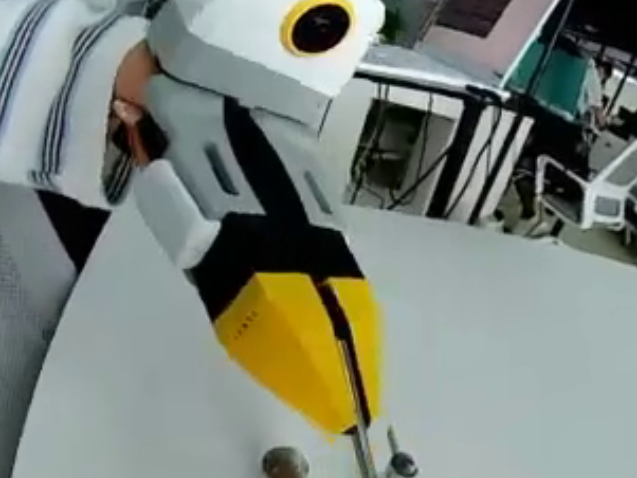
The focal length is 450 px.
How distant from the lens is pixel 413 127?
8.684 ft

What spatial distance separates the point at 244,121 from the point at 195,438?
0.174m

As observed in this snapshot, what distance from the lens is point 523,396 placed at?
314mm

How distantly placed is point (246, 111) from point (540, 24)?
1.686ft

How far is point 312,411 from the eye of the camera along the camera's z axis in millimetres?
112

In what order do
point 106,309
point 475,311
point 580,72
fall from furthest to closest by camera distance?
point 580,72 → point 475,311 → point 106,309

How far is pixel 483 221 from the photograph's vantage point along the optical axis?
204.9cm

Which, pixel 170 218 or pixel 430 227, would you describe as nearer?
pixel 170 218

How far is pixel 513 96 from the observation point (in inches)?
68.95

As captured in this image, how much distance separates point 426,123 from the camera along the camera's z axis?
245.1cm

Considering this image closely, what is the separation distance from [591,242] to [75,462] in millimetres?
3338

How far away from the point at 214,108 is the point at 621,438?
38.0cm

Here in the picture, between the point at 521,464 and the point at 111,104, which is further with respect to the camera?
the point at 521,464

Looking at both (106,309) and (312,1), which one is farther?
(106,309)

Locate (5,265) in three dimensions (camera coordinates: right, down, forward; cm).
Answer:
(-22.9, 0.4, 27.2)

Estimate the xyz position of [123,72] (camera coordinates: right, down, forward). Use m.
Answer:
(-0.086, -0.078, 0.179)

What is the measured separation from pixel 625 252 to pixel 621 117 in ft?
7.839

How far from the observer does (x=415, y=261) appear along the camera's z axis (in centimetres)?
46.3

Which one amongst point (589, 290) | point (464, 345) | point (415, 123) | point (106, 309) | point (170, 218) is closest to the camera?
point (170, 218)

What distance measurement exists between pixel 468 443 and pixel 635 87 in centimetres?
569.8

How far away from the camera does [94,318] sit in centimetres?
30.4

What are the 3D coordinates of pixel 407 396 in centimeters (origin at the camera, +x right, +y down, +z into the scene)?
(6.1, 10.8, 29.3)

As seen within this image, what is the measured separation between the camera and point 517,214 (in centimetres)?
227.4
